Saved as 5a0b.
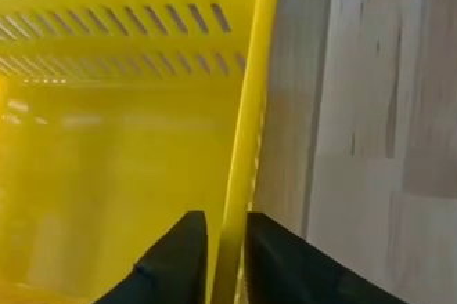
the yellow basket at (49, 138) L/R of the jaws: Left
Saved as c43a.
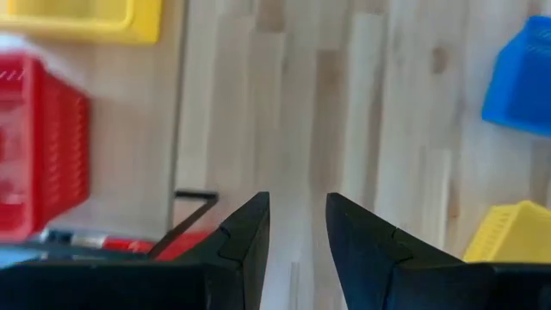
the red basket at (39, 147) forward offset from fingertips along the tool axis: 6.4 centimetres
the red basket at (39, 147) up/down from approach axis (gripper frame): Up 0.4 centimetres
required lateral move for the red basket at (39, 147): Left
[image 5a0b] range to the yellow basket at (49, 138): 19.6 centimetres
